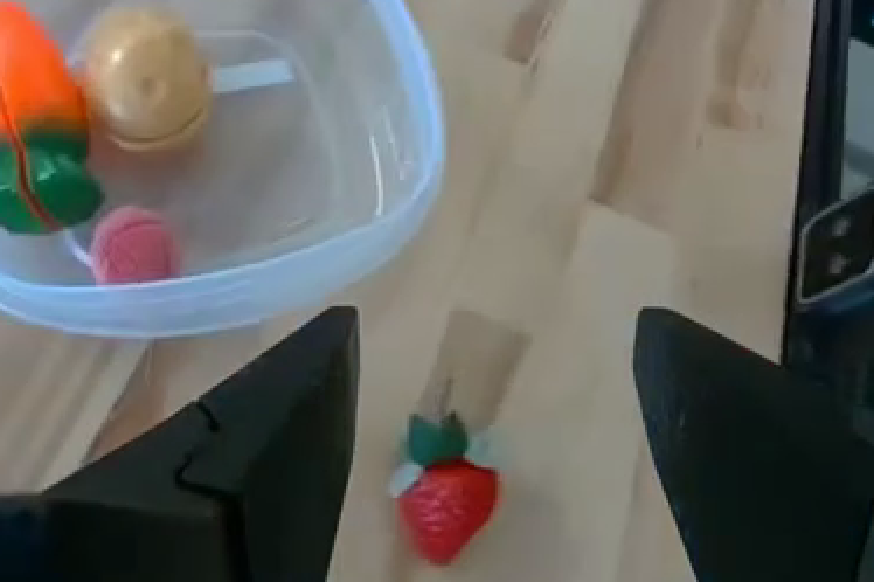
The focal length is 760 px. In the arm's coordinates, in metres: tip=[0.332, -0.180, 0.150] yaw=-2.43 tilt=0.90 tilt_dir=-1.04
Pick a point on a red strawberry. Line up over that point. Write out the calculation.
Red strawberry: pixel (445, 501)
Spot straight below the gripper: (362, 521)
Error right in the image ≈ 0.024 m
Error up in the image ≈ 0.005 m
Image right, in the arm's axes = (cos(yaw), sin(yaw)) = (cos(-2.43), sin(-2.43)) = (-0.757, -0.653)
Image up, in the arm's axes = (-sin(yaw), cos(yaw)) = (0.653, -0.757)
Move = error right × image right + error up × image up = 0.024 × (-0.757, -0.653) + 0.005 × (0.653, -0.757) = (-0.015, -0.019) m
New position = tip + move = (0.332, -0.180) + (-0.015, -0.019) = (0.317, -0.199) m
Length of the move = √((-0.015)² + (-0.019)²) = 0.024 m
Lined up before moving (within 0.02 m)? 0.024 ≥ 0.02, so no
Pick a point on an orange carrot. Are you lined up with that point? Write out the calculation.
Orange carrot: pixel (17, 80)
Spot straight below the gripper: (362, 521)
Error right in the image ≈ -0.129 m
Error up in the image ≈ 0.124 m
Image right, in the arm's axes = (cos(yaw), sin(yaw)) = (cos(-2.43), sin(-2.43)) = (-0.757, -0.653)
Image up, in the arm's axes = (-sin(yaw), cos(yaw)) = (0.653, -0.757)
Move = error right × image right + error up × image up = -0.129 × (-0.757, -0.653) + 0.124 × (0.653, -0.757) = (0.179, -0.010) m
New position = tip + move = (0.332, -0.180) + (0.179, -0.010) = (0.511, -0.190) m
Length of the move = √(0.179² + (-0.010)²) = 0.179 m
Lined up (within 0.02 m)? 0.179 ≥ 0.02, so no
